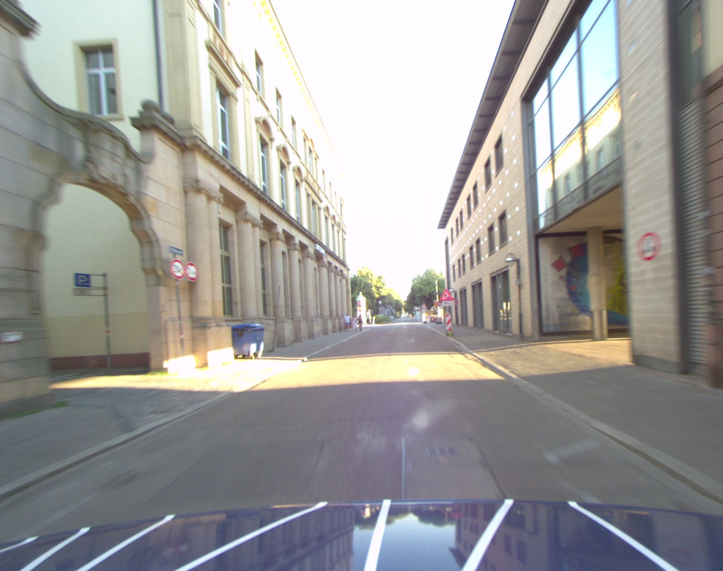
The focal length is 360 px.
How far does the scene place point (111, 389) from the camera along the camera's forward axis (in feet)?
30.5

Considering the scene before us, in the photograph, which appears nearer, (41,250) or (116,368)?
(41,250)

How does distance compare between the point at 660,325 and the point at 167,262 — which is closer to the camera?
the point at 660,325

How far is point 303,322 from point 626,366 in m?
17.3

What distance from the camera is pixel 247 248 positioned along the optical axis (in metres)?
15.7

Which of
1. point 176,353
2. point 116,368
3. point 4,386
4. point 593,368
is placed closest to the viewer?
point 4,386

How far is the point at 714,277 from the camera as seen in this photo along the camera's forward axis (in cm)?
523

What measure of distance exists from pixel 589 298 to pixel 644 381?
7640 mm

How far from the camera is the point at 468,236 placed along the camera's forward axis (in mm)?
26810

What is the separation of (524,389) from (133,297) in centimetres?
1184

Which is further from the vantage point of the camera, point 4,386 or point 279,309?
point 279,309

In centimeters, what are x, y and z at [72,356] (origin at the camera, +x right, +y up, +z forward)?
(-923, -235, 1216)

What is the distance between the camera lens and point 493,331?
1986 cm

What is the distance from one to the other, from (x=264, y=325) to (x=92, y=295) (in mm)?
6076

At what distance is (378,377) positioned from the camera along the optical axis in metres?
9.38

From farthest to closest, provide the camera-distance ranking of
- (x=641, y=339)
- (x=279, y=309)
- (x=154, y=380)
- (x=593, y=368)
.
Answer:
(x=279, y=309), (x=154, y=380), (x=593, y=368), (x=641, y=339)

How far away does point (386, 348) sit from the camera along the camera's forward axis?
1688 cm

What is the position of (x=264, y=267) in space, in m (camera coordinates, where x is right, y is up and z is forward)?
(-4.85, 0.86, 19.00)

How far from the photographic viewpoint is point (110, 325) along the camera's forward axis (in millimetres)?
12120

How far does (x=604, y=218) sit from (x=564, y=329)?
435 centimetres

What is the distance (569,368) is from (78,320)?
14.7 meters

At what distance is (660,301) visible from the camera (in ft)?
21.2

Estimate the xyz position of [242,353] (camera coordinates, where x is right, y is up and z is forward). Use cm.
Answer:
(-434, -254, 1350)
